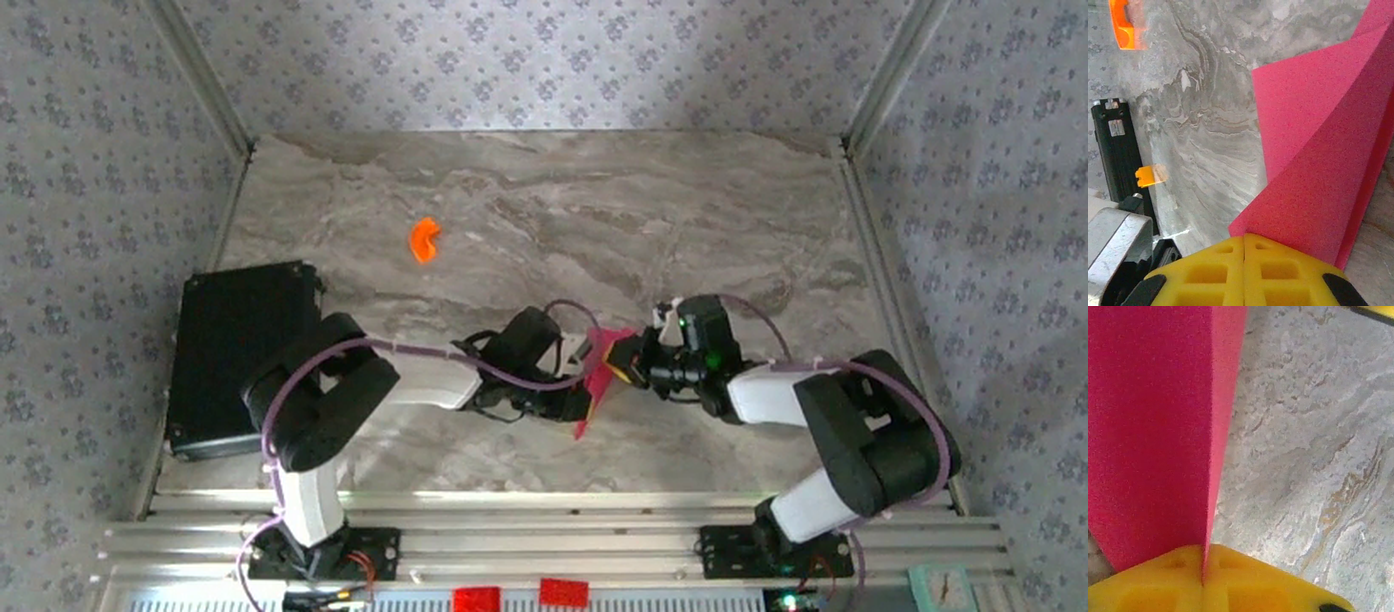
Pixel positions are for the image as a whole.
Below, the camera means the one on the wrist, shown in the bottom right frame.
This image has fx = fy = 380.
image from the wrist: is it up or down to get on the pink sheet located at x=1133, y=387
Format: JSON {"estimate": "up"}
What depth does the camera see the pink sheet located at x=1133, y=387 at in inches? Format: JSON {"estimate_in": 2.9}
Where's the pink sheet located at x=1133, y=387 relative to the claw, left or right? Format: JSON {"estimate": "left"}
